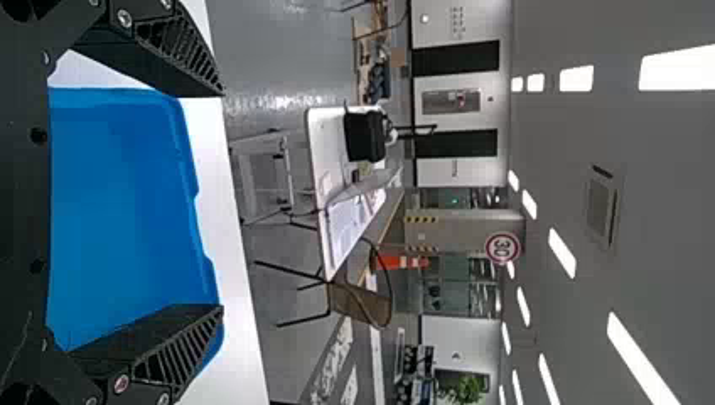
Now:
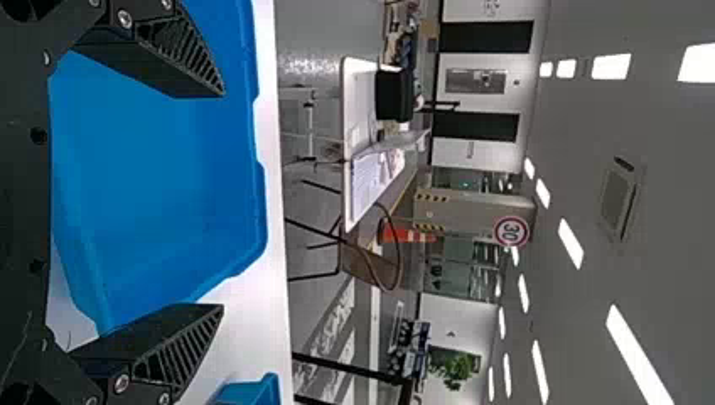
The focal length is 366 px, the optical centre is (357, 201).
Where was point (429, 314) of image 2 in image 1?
[432, 337]
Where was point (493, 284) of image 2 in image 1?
[492, 299]
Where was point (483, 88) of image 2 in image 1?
[459, 107]
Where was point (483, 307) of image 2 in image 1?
[485, 324]
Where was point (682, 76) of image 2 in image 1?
[642, 85]
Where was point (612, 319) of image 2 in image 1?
[612, 327]
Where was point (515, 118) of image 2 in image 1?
[493, 133]
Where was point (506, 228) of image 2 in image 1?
[497, 245]
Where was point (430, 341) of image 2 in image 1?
[436, 365]
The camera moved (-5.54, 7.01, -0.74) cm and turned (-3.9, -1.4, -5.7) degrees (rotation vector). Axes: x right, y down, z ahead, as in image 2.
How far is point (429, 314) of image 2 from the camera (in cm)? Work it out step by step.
Same point in image 1: (432, 337)
Lens distortion: small
Corrected for the turn = (432, 337) rotated by (3.9, 1.4, 5.7) degrees = (427, 317)
Parallax in y = 317 - 314 = 3 px, too small to triangulate
Depth by eye ~ 915.6 cm
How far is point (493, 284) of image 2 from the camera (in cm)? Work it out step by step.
Same point in image 1: (492, 299)
Lens distortion: small
Corrected for the turn = (492, 299) rotated by (3.9, 1.4, 5.7) degrees = (491, 287)
Parallax in y = 287 - 284 = 3 px, too small to triangulate
Depth by eye ~ 919.6 cm
